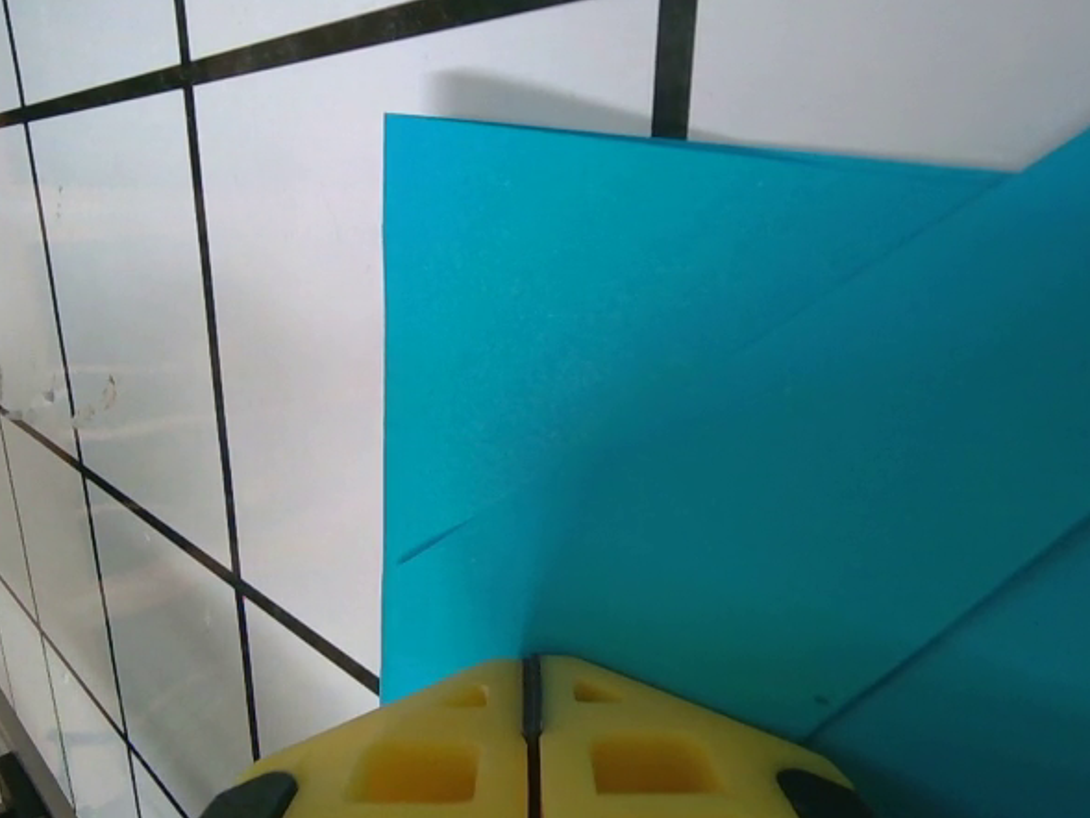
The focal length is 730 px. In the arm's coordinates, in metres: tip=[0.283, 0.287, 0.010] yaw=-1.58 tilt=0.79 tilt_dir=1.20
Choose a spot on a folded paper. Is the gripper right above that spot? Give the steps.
Folded paper: pixel (706, 435)
Spot straight below the gripper: (545, 689)
Gap right in the picture ≈ 0.024 m
Gap up in the picture ≈ 0.037 m
Picture right, in the arm's axes = (cos(yaw), sin(yaw)) = (cos(-1.58), sin(-1.58)) = (-0.009, -1.000)
Picture up, in the arm's axes = (-sin(yaw), cos(yaw)) = (1.000, -0.009)
Move = gap right × picture right + gap up × picture up = 0.024 × (-0.009, -1.000) + 0.037 × (1.000, -0.009) = (0.037, -0.024) m
Target = tip + move = (0.283, 0.287) + (0.037, -0.024) = (0.320, 0.263) m
Distance to move = √(0.037² + (-0.024)²) = 0.044 m
Lined up (within 0.02 m)? 0.044 ≥ 0.02, so no
